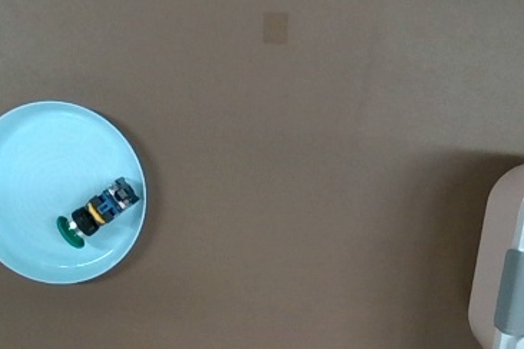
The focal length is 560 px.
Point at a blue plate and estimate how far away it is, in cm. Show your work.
Pixel: (50, 153)
Edge pixels: (55, 102), (55, 282)
Size in the image = 282 − 102 = 180 px
Actual size ≈ 18.3 cm
Distance = focal length × actual size / size in the image = 560 × 18.3 / 180 = 56.9 cm
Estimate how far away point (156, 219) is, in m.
0.57
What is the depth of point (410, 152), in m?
0.55
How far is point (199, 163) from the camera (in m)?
0.56
